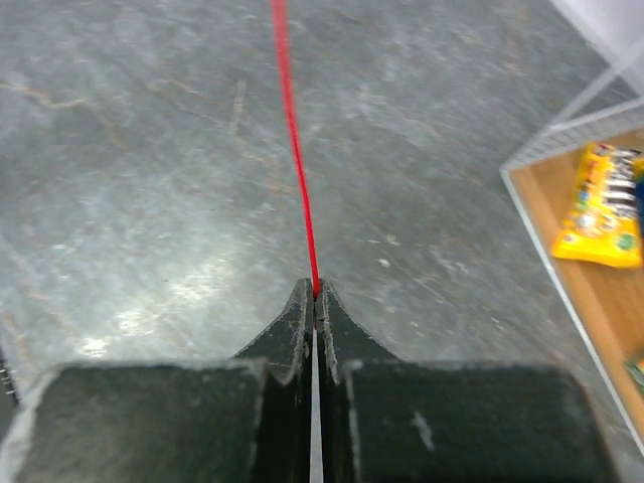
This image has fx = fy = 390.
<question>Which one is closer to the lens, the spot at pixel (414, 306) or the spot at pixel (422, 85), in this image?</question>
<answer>The spot at pixel (414, 306)</answer>
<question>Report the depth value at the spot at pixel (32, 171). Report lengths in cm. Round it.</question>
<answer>About 41 centimetres</answer>
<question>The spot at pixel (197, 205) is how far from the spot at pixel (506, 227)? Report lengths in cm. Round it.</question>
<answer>About 31 centimetres</answer>
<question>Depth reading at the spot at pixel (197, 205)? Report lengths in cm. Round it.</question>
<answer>About 40 centimetres</answer>
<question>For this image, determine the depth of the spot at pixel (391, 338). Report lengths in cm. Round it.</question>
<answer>About 37 centimetres</answer>
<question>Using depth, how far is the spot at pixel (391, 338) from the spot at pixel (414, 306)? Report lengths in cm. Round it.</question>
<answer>About 4 centimetres</answer>
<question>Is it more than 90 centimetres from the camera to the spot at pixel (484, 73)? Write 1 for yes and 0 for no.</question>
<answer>0</answer>
